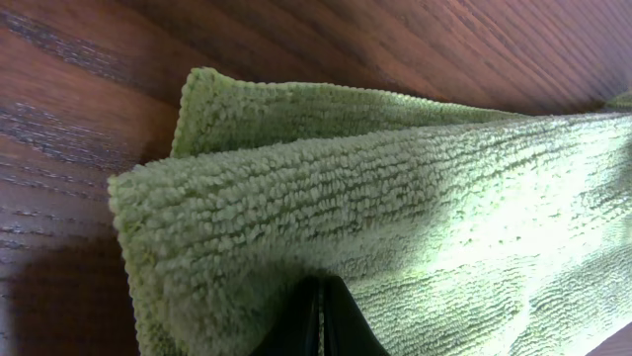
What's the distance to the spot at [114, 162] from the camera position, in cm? 7.3 cm
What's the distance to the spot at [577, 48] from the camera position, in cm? 18.3 cm
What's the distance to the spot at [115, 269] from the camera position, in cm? 7.4 cm
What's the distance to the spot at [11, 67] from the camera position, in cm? 6.3 cm
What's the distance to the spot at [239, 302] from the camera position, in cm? 7.6 cm
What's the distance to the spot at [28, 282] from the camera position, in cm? 6.6 cm
